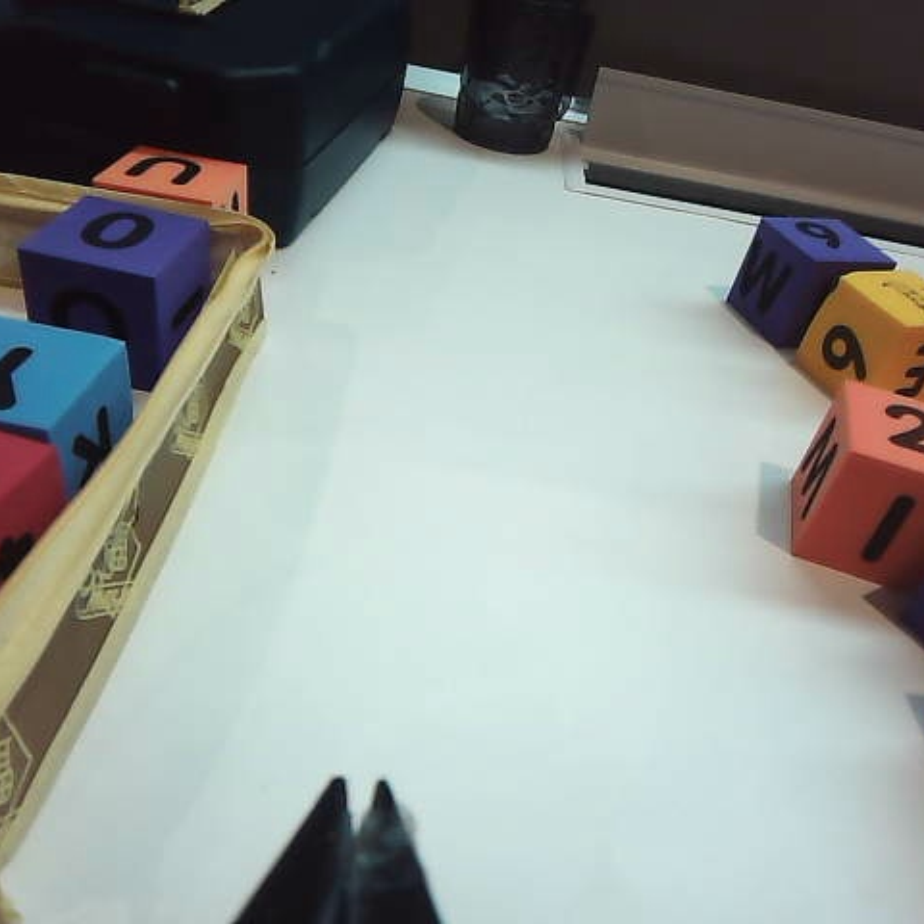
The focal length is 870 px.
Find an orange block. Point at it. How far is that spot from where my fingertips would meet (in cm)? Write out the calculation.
Where the fingertips would meet: pixel (356, 814), depth ≈ 9.5 cm
Orange block: pixel (894, 472), depth ≈ 29.4 cm
Forward = object depth - fingertip depth = 29.4 - 9.5 = 19.9 cm
Right of the fingertips ≈ 16.0 cm
Down from the fingertips ≈ -3.5 cm
Total distance = √(forward² + right² + down²) = √(19.9² + 16.0² + (-3.5)²) = 25.8 cm
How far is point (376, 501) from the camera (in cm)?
31.2
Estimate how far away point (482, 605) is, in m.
0.28
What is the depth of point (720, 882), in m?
0.22
